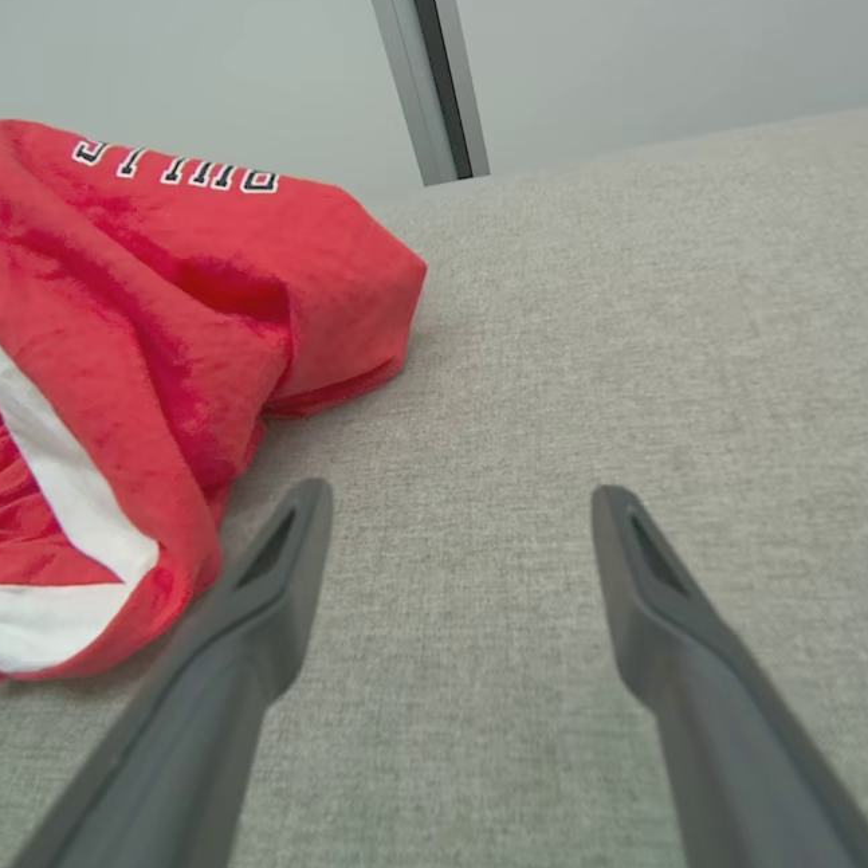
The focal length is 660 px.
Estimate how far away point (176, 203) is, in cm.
18.1
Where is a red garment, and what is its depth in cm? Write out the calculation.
Pixel: (177, 294)
Edges: (59, 676), (168, 155)
Size in the image = sqrt((168 - 59)^2 + (676 - 155)^2) = 532 px
Real size ≈ 14.2 cm
Depth = focal length * real size / size in the image = 660 * 14.2 / 532 = 17.6 cm
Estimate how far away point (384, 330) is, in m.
0.210
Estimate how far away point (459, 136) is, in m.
0.664
